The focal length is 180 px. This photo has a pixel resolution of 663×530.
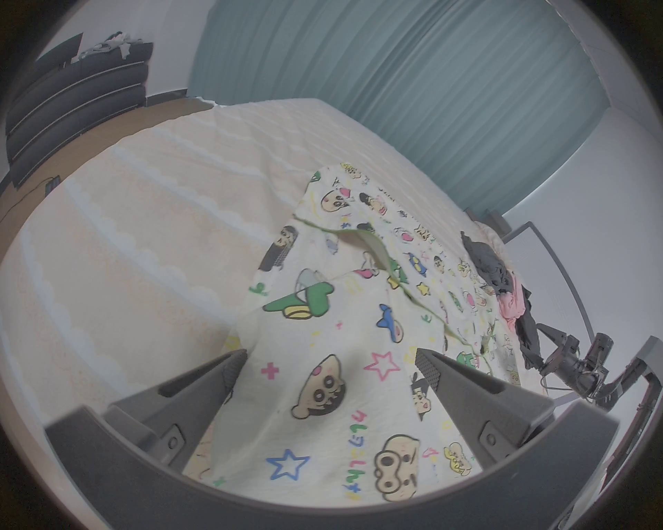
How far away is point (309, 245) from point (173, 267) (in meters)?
0.120

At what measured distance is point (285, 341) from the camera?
0.378 feet

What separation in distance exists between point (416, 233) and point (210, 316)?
0.375 metres

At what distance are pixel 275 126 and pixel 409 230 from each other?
0.363m

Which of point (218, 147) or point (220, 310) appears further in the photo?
point (218, 147)

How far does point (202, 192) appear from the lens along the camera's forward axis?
5.92 inches

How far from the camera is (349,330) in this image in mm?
141

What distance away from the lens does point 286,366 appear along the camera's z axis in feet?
0.348

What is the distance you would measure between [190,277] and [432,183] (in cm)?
131.5

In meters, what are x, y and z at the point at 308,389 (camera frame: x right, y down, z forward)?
(-0.015, 0.084, 0.105)

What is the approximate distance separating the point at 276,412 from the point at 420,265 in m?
0.284

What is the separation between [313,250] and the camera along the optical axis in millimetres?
175

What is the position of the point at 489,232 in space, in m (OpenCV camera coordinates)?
(1.291, -0.264, 1.135)

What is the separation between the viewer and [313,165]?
285mm

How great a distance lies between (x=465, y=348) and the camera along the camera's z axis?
8.84 inches

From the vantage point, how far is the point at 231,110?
28.2cm

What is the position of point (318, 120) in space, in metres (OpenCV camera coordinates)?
(-0.040, -0.492, 0.506)

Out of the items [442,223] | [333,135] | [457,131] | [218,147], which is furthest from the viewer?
[457,131]

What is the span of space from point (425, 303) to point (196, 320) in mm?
240

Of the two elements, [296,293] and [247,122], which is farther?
[247,122]

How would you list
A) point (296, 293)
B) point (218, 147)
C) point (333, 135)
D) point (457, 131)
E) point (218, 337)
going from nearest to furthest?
point (218, 337) → point (296, 293) → point (218, 147) → point (333, 135) → point (457, 131)

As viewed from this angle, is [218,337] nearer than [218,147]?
Yes

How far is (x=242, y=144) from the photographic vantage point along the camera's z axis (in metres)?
0.226
